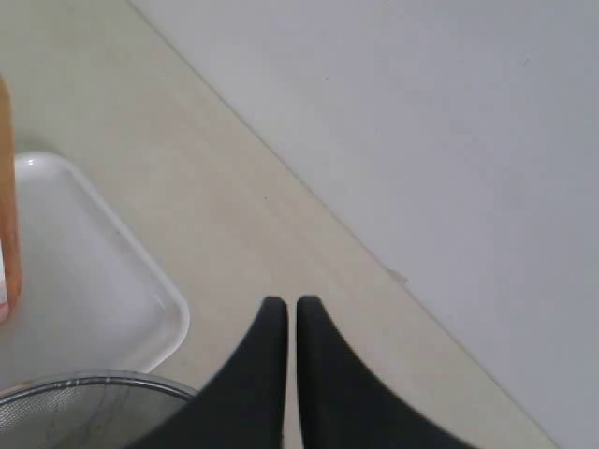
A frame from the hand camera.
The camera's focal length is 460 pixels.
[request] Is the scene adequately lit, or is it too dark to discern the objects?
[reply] The scene is adequately lit, and the objects can be discerned.
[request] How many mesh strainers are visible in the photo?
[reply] One mesh strainer is visible.
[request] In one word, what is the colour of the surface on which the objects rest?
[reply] Beige
[request] From this vantage point, how far off is the point at (26, 69)?
[reply] around 422 millimeters
